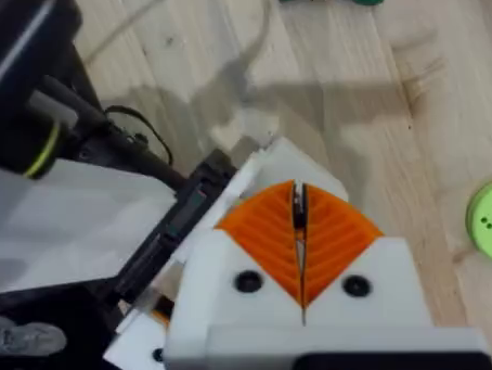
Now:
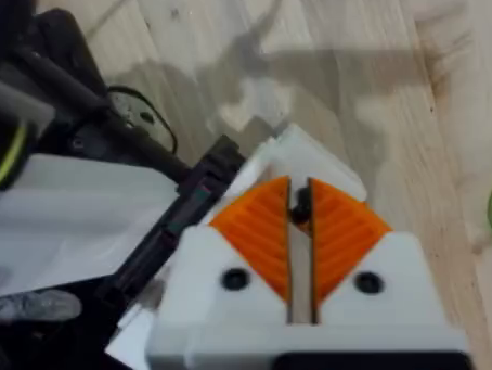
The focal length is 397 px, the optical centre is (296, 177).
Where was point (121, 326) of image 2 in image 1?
[120, 331]
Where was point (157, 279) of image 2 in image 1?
[154, 284]
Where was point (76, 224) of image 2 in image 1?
[89, 224]
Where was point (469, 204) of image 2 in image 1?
[448, 215]
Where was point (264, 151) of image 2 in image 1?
[256, 159]
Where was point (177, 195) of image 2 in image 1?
[175, 201]
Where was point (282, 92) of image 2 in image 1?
[269, 112]
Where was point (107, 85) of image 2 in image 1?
[104, 107]
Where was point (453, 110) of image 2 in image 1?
[429, 127]
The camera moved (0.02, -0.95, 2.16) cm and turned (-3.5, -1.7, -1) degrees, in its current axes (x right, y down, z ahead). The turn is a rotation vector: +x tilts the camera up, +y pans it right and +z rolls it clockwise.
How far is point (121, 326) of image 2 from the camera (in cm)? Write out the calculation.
Match in image 1: (120, 331)
Lens distortion: small
With the camera's turn undone = (120, 331) rotated by (3.5, 1.7, 1) degrees = (135, 299)
Shift in y = 299 - 326 = -27 px
Pixels from centre = 299 - 177 = 122 px
Depth = (focal length × move down - pixels from centre × move ahead) / shift = (397 × (-0.95) - 122 × 2.16) / (-27) = (-377.15 - 263.52) / (-27) = -640.67 / (-27) = 23.7 cm
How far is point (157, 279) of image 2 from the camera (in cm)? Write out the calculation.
Match in image 1: (154, 284)
Lens distortion: small
With the camera's turn undone = (154, 284) rotated by (3.5, 1.7, 1) degrees = (167, 255)
Shift in y = 255 - 279 = -24 px
Pixels from centre = 255 - 177 = 78 px
Depth = (focal length × move down - pixels from centre × move ahead) / shift = (397 × (-0.95) - 78 × 2.16) / (-24) = (-377.15 - 168.48) / (-24) = -545.63 / (-24) = 22.7 cm
